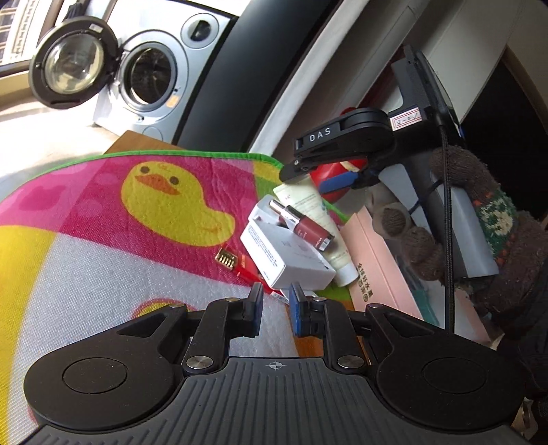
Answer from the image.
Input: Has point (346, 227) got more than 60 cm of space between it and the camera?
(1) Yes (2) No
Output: (2) No
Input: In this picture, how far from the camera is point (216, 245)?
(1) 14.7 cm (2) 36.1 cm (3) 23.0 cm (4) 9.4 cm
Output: (3) 23.0 cm
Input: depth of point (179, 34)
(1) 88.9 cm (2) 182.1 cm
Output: (1) 88.9 cm
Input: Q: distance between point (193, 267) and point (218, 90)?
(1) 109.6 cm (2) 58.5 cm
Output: (1) 109.6 cm
